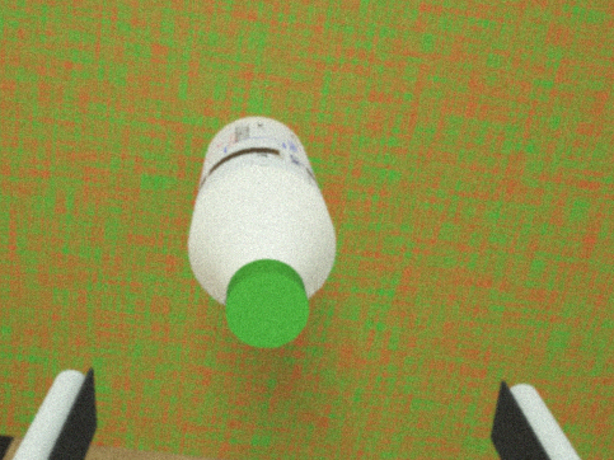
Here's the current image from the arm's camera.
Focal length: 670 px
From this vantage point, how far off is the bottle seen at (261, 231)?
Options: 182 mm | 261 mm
261 mm

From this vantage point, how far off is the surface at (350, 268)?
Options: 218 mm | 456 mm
456 mm

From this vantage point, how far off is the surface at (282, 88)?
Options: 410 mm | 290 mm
410 mm

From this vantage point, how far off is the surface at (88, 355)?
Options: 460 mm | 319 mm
460 mm

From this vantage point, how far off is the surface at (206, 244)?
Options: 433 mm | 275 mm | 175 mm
275 mm

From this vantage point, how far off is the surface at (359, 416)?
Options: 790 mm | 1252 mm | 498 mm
498 mm

